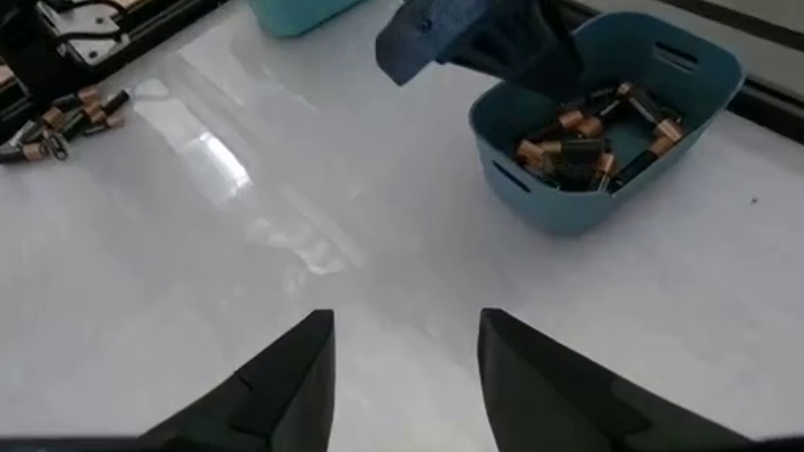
How far must you still advance to be level with the teal bin at (641, 51)?
Around 28 cm forward.
lateral/vertical alignment correction for the teal bin at (641, 51)
Needs 18 cm right and 6 cm up to point at the teal bin at (641, 51).
